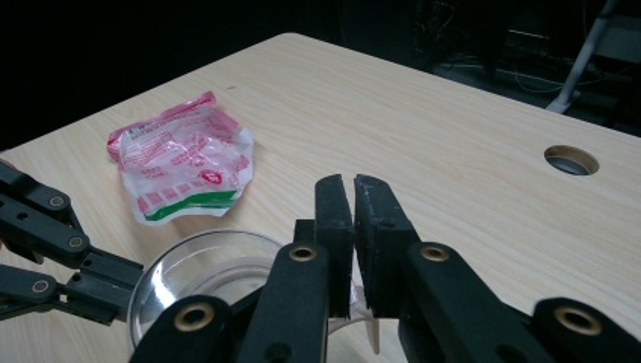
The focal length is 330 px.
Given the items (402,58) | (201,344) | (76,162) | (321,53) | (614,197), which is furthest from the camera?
(402,58)

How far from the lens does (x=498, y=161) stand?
0.355 meters

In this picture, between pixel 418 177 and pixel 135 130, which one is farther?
pixel 135 130

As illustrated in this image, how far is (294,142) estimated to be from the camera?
405mm

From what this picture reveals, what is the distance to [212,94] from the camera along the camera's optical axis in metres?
0.463

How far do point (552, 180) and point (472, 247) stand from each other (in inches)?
5.03

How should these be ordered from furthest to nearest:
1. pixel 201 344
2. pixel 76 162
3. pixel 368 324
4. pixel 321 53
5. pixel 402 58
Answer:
pixel 402 58
pixel 321 53
pixel 76 162
pixel 368 324
pixel 201 344

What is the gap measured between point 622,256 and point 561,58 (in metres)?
1.881

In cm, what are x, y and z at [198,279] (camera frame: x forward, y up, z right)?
(16.7, -5.0, -6.2)

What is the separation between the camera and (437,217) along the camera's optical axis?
0.306m

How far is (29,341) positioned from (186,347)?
300mm

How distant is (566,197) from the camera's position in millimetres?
312

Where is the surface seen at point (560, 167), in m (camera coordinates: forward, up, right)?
(0.351, 0.015, 0.259)

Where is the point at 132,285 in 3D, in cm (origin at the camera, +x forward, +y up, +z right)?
(14.6, -4.7, -8.4)

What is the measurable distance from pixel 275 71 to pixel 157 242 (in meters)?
0.350

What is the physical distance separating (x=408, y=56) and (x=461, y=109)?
4.217 ft

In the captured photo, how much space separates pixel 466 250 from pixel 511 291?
4.4 centimetres

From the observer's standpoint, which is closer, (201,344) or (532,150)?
(201,344)

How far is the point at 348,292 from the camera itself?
0.262 feet

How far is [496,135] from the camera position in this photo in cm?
38.6

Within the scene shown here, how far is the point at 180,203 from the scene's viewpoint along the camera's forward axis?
287mm

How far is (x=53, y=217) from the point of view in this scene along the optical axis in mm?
148

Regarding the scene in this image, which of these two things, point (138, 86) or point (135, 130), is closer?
point (135, 130)
